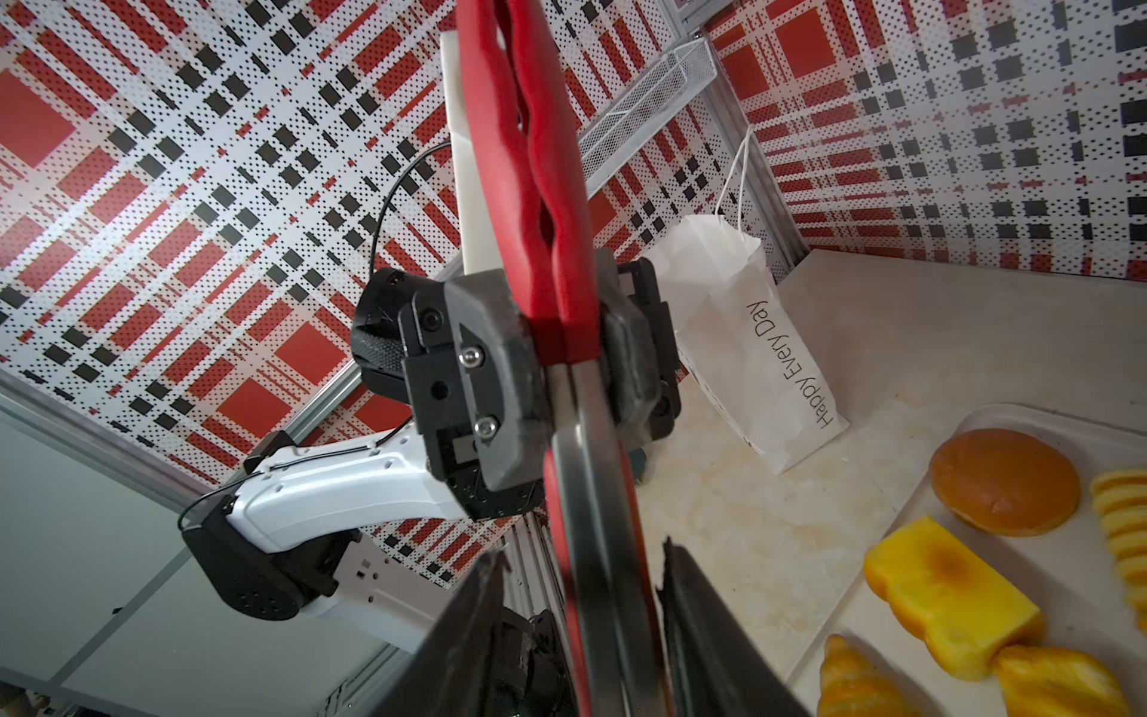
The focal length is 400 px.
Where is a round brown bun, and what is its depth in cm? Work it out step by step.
Location: (1005, 481)
Edge pixels: (994, 534), (1015, 431)
Size in pixels = sqrt((1015 - 994)^2 + (534 - 431)^2) = 105 px
Physical size: about 8.9 cm
Distance = focal length * physical size / size in pixels = 400 * 8.9 / 105 = 33.9 cm
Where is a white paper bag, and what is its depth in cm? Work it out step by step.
Location: (747, 357)
Edge pixels: (686, 367), (788, 318)
Size in pixels = sqrt((788 - 686)^2 + (367 - 318)^2) = 113 px
Physical size: about 11.9 cm
Distance = focal length * physical size / size in pixels = 400 * 11.9 / 113 = 42.1 cm
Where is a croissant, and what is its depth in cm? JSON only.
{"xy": [858, 693], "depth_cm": 32.2}
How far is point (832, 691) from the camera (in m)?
0.335
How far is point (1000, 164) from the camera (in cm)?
46.8
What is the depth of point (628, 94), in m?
0.634
